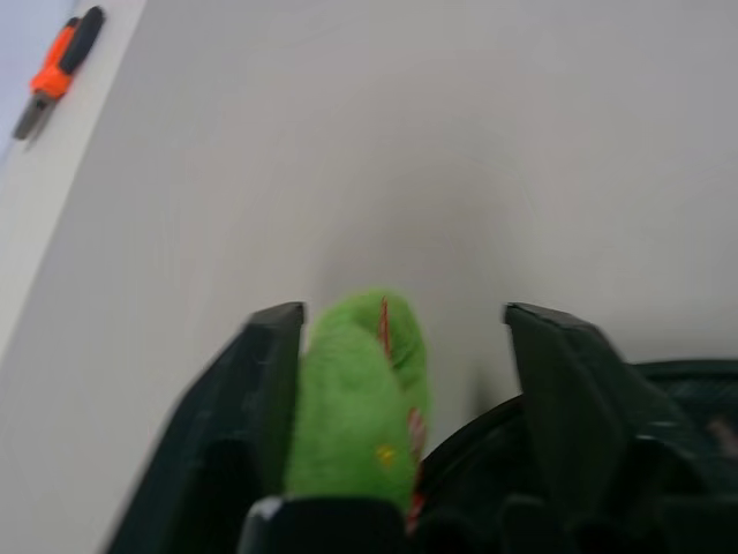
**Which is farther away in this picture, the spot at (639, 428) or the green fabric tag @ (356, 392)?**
the green fabric tag @ (356, 392)

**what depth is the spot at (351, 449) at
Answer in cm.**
8.2 centimeters

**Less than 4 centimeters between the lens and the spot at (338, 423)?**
no

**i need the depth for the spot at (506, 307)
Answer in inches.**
4.0 inches

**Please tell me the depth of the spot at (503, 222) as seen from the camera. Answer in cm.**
13.2 centimeters

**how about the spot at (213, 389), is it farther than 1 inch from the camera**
yes

